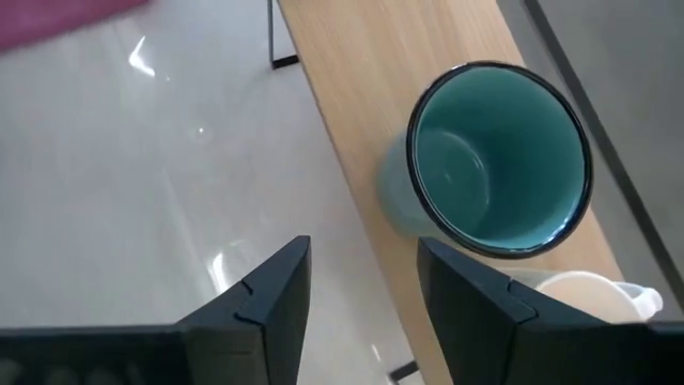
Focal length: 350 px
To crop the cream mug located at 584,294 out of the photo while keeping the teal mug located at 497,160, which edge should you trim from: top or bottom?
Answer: Bottom
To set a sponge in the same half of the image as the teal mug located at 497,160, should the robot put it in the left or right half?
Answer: Right
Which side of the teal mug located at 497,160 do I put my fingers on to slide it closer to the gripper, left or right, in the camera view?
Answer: Right
